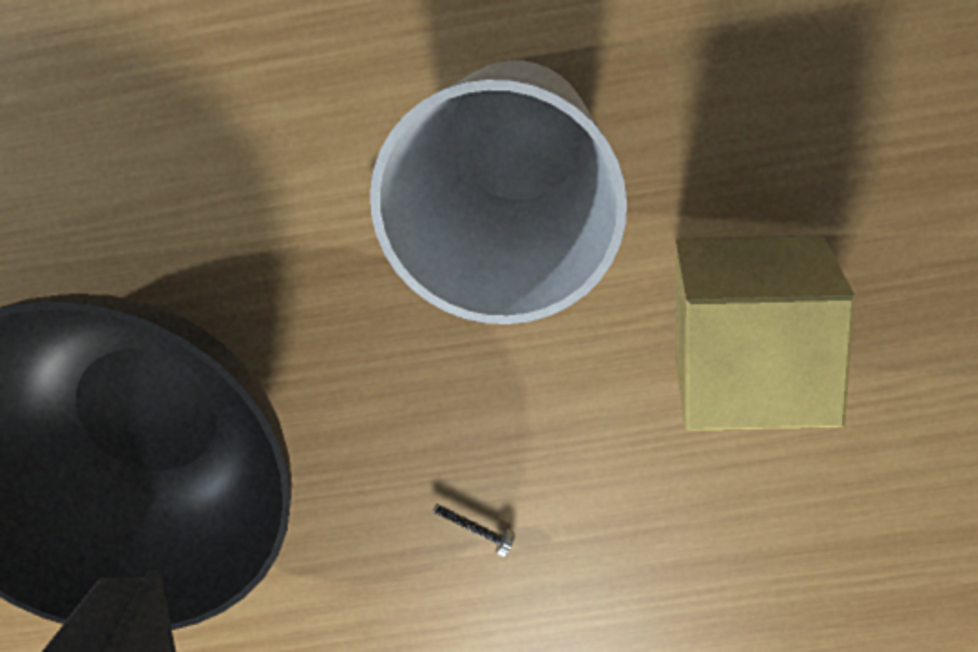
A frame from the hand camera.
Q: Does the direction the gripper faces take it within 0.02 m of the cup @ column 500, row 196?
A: no
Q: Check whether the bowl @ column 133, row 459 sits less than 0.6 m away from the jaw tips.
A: yes
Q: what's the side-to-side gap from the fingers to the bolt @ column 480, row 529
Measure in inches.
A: 1.7 left
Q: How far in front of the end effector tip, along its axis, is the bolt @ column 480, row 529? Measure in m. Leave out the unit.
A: 0.287
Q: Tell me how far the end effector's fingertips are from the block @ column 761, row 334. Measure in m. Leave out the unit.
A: 0.252
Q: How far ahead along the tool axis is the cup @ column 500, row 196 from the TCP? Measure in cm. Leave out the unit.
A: 29.1
